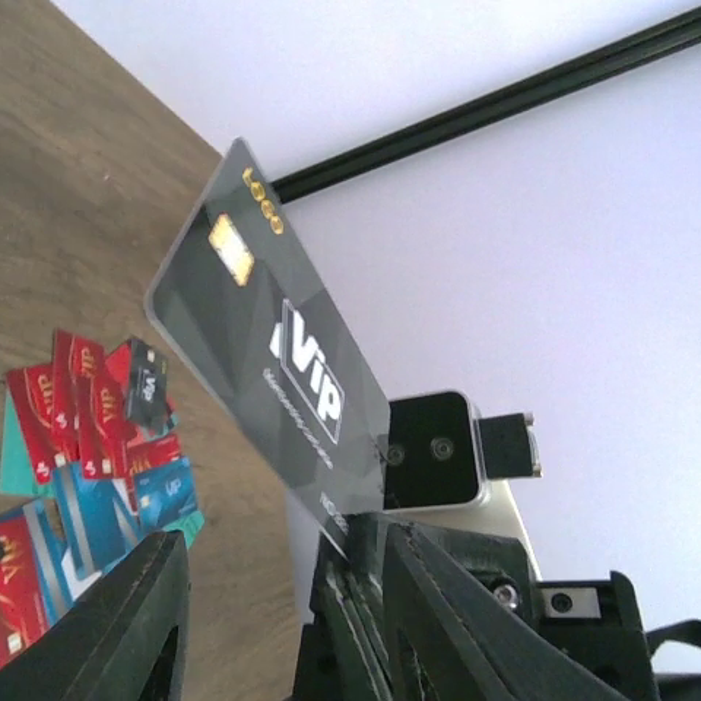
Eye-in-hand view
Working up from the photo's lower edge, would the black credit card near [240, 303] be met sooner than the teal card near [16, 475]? no
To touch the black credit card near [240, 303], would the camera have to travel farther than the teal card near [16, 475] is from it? no
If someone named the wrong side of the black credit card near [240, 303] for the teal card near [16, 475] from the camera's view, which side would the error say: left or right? right
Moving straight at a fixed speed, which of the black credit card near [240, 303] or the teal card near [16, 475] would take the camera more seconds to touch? the teal card
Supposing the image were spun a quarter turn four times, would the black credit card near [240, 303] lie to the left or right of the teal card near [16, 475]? right
